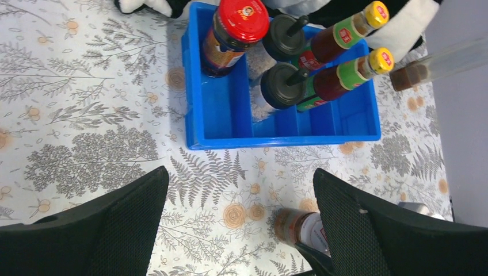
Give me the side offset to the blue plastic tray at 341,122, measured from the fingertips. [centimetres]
20.6 cm to the right.

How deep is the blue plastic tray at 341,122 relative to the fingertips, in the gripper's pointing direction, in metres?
Approximately 0.286 m.

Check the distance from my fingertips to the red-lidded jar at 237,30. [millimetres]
Approximately 202 mm.

